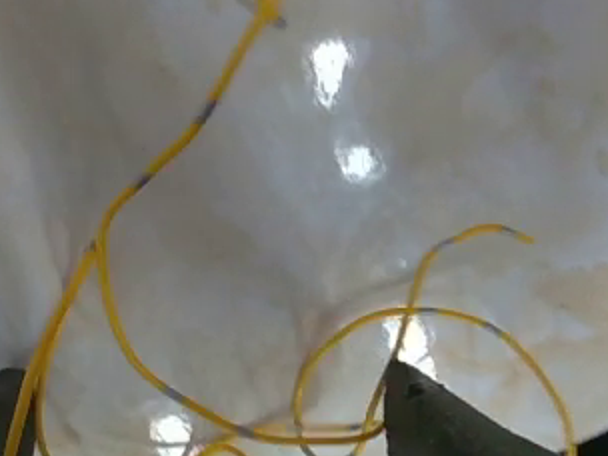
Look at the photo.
Along the camera's viewing axis, the surface at (91, 81) is 5 inches out.
Along the camera's viewing axis, the surface at (21, 39) is 5 inches out.
Along the camera's viewing axis, the surface at (593, 389) is 8 inches out.
